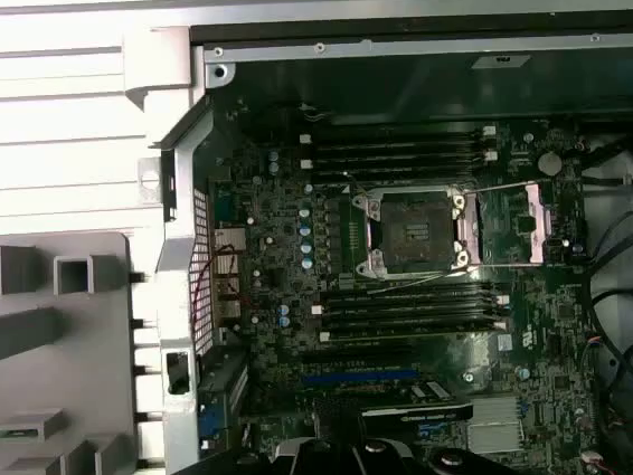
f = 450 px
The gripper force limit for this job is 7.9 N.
Prompt: camera to the dark square socket at (x=414, y=230) distance pls
No need to be exact. Reply in plain English.
Response: The depth is 363 millimeters.

Prompt: how far is it the surface at (x=247, y=148) to the dark square socket at (x=414, y=230)
No need to be exact. Reply in plain English.
Response: About 152 millimeters, straight-line.

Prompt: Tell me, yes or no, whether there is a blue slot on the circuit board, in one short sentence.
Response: Yes, there is a blue slot on the board.

Prompt: What's the camera depth reading for the green motherboard at (x=292, y=294)? No need to be exact. Reply in plain English.
Response: 360 millimeters from the camera.

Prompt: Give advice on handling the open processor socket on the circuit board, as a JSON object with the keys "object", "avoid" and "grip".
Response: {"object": "processor socket", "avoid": "touching the contacts in the middle", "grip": "move only the thin wire levers, gently"}

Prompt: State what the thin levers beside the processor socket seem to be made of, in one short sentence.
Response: They seem to be made of metal.

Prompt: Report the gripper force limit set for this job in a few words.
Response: 7.9 N

